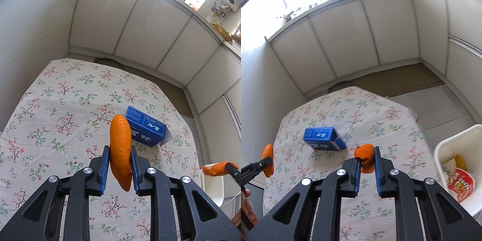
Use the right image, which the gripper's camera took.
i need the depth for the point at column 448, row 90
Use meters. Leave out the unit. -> 0.633
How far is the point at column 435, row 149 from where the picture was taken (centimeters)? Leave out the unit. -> 22.5
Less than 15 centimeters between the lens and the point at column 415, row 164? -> no
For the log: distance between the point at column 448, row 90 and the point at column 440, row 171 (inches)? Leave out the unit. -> 28.3
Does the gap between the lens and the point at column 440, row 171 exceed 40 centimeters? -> no
